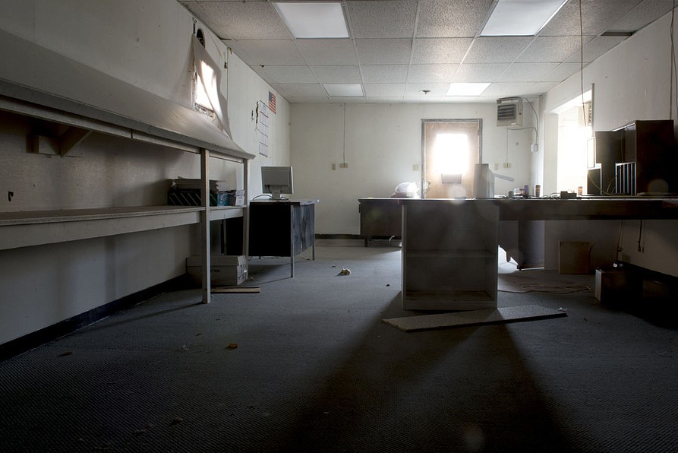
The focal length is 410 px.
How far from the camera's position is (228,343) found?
87.2 inches

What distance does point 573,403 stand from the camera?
1.49m

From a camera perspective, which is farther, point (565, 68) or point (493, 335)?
point (565, 68)

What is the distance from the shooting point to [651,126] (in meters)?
3.38

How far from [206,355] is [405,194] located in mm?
5268

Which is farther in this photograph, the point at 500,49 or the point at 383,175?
the point at 383,175

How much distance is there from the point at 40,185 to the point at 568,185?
671cm

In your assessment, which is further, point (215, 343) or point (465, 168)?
point (465, 168)

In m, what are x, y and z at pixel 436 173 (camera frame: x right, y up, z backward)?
(1.83, 0.98, -7.47)

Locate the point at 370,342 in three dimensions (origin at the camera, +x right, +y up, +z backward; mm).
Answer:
(172, -624, -2194)

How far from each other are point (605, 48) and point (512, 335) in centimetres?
400

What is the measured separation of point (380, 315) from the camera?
273cm

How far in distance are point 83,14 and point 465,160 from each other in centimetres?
625

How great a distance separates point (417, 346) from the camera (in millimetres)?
2128

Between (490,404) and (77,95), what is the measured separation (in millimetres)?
2036

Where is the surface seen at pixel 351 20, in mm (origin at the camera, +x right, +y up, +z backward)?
(124, 1991, -3918)

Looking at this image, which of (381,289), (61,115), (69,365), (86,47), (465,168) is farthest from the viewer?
(465,168)

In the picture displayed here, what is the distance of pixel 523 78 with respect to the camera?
572cm

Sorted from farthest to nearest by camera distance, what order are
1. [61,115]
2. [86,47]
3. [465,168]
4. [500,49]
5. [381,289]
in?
[465,168], [500,49], [381,289], [86,47], [61,115]

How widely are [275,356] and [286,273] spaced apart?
2.33 meters

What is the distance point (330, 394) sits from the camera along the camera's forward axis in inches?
62.7

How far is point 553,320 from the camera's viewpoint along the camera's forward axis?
8.38 ft

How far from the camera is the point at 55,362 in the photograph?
1986 millimetres
